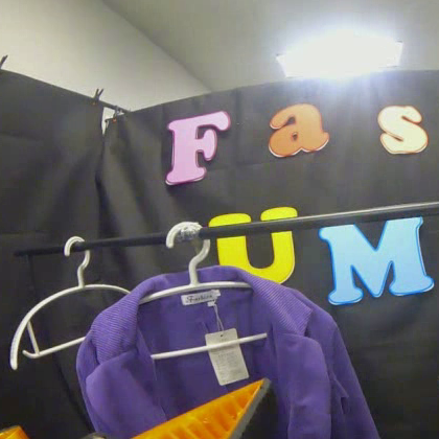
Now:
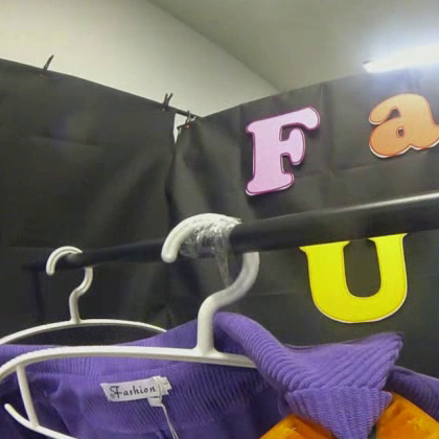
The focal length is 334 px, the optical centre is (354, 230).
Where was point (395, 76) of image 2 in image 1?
[296, 86]
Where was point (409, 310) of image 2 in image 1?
[297, 279]
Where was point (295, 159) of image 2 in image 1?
[207, 155]
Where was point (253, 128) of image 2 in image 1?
[173, 126]
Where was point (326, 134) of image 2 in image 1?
[234, 135]
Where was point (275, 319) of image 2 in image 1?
hidden
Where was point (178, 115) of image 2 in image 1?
[107, 109]
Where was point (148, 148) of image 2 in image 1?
[82, 141]
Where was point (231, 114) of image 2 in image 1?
[154, 112]
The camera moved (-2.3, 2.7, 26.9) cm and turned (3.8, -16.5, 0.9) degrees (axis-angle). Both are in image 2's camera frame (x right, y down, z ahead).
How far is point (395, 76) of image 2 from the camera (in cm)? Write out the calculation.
In image 1: (296, 86)
Lens distortion: too large to triangulate
Depth by eye ≈ 110.2 cm
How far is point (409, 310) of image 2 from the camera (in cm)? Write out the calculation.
In image 1: (297, 279)
Lens distortion: too large to triangulate
Depth by eye ≈ 87.3 cm
